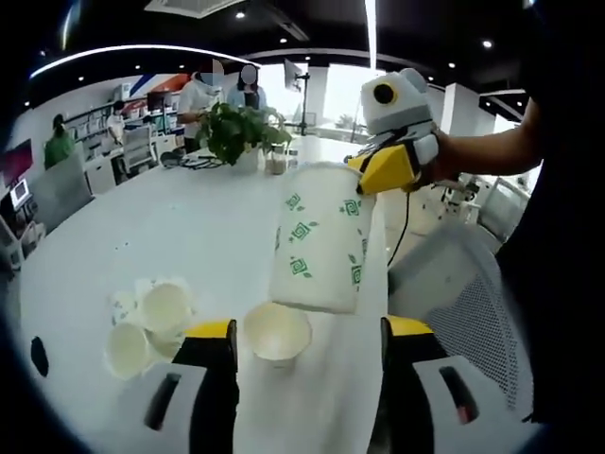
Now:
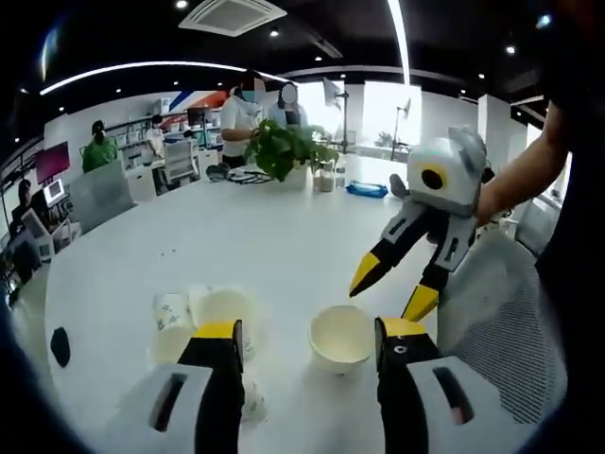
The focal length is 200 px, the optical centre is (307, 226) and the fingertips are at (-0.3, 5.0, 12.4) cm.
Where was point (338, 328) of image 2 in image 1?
[272, 323]
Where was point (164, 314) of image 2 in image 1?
[116, 311]
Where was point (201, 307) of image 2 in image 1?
[146, 302]
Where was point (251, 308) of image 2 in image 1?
[189, 300]
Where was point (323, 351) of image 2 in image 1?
[256, 345]
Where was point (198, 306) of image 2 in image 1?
[143, 302]
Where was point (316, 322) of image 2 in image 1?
[250, 315]
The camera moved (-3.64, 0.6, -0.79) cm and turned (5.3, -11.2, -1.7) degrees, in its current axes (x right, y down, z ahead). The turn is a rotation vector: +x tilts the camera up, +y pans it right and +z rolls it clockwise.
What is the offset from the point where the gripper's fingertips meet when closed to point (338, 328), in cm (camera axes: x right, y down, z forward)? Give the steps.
Match in image 1: (272, 323)
Lens distortion: too large to triangulate
Estimated depth ~ 20.2 cm
Right of the camera ~ 3.5 cm
Down from the camera ~ 11.4 cm
From the fingertips = (right, down, depth) - fingertips = (3.5, 11.4, 20.2) - (-0.3, 5.0, 12.4) = (3.8, 6.4, 7.8) cm
Between the fingers? no
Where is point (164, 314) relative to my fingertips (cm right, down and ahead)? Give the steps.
Match in image 1: (116, 311)
Lens distortion: too large to triangulate
Estimated depth ~ 20.3 cm
Right of the camera ~ -19.6 cm
Down from the camera ~ 12.0 cm
From the fingertips = (right, down, depth) - fingertips = (-19.6, 12.0, 20.3) - (-0.3, 5.0, 12.4) = (-19.3, 7.0, 7.9) cm
Between the fingers? no
